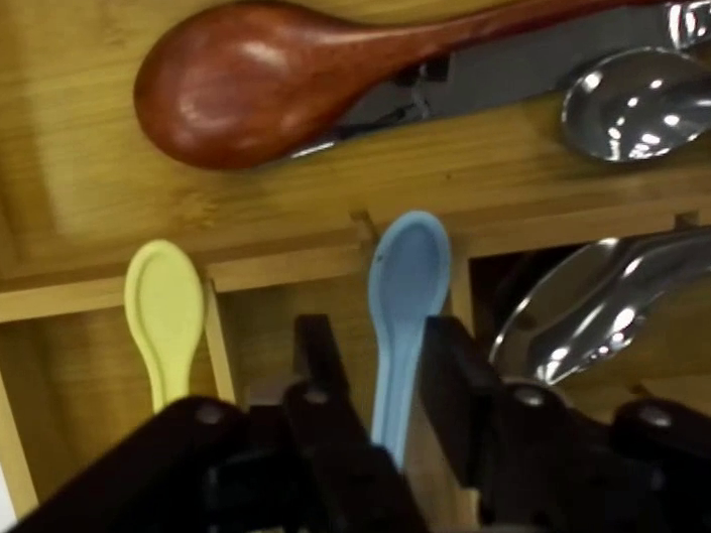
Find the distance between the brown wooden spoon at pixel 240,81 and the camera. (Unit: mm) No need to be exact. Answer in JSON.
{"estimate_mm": 179}
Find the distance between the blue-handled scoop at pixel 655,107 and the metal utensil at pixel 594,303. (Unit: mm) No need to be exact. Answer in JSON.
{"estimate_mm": 50}
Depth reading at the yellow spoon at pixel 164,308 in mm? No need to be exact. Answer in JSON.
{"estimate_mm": 175}
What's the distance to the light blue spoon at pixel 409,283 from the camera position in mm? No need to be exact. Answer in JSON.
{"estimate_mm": 173}
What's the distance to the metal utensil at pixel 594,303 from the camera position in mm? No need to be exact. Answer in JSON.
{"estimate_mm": 194}
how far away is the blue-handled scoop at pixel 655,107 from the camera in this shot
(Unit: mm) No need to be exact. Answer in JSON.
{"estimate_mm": 192}
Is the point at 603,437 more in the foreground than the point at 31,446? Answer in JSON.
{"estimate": true}
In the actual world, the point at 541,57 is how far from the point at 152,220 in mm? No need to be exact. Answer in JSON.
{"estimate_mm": 109}
